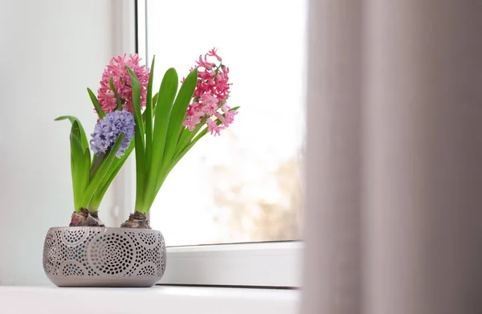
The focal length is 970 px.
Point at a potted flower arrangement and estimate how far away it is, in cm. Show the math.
Location: (154, 163)
Edge pixels: (75, 285), (214, 49)
Size in the image = sqrt((214 - 75)^2 + (285 - 49)^2) = 274 px
Physical size ≈ 38.7 cm
Distance from the camera = focal length * physical size / size in the image = 970 * 38.7 / 274 = 137.0 cm
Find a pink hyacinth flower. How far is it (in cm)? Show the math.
Location: (122, 83)
Edge pixels: (107, 112), (136, 54)
Size in the image = sqrt((136 - 107)^2 + (112 - 54)^2) = 65 px
Physical size ≈ 9.5 cm
Distance from the camera = focal length * physical size / size in the image = 970 * 9.5 / 65 = 141.8 cm
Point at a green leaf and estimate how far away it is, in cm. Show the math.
Location: (138, 141)
Edge pixels: (128, 67), (141, 207)
Size in the image = sqrt((141 - 128)^2 + (207 - 67)^2) = 141 px
Physical size ≈ 19.9 cm
Distance from the camera = focal length * physical size / size in the image = 970 * 19.9 / 141 = 136.9 cm
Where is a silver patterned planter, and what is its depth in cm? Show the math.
Location: (103, 257)
Edge pixels: (43, 255), (164, 258)
Size in the image = sqrt((164 - 43)^2 + (258 - 255)^2) = 121 px
Physical size ≈ 16.6 cm
Distance from the camera = focal length * physical size / size in the image = 970 * 16.6 / 121 = 133.1 cm
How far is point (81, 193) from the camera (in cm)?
138.3
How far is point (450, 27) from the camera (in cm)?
69.3
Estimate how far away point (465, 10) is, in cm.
69.8
